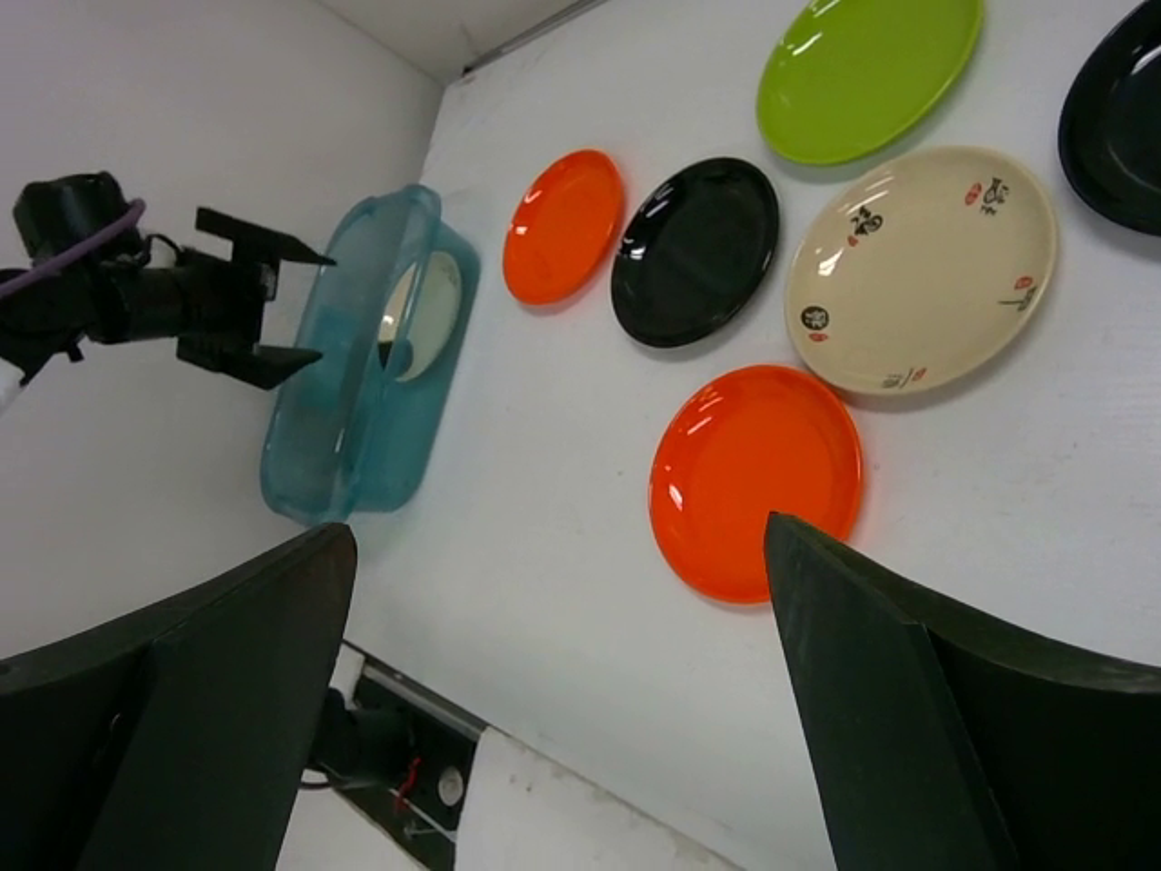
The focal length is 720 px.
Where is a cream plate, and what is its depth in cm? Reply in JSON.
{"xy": [920, 271], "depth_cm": 41.4}
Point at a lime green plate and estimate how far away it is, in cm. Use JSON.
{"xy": [860, 68], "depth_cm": 47.3}
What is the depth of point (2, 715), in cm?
6.0
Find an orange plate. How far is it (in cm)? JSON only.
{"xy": [764, 440], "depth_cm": 45.5}
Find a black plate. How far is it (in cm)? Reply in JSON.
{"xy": [695, 254], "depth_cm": 53.5}
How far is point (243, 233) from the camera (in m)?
0.601
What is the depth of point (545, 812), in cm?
50.7
